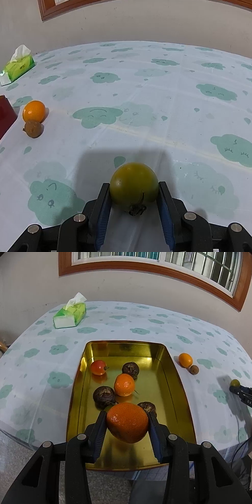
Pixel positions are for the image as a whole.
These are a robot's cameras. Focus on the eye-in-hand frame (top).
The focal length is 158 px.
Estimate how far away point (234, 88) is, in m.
0.231
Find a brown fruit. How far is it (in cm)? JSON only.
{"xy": [33, 129], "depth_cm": 17.2}
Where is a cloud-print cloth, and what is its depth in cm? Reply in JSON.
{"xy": [186, 107], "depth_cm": 19.7}
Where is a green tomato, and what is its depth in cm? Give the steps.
Position in the image: (134, 187)
Edges: (113, 173), (154, 201)
Span in pixels = √((154 − 113)² + (201 − 173)²) = 50 px
True span ≈ 3.4 cm
Depth = focal length × true span ÷ span in pixels = 158 × 3.4 ÷ 50 = 10.7 cm
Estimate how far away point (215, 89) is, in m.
0.230
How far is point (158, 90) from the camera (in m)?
0.229
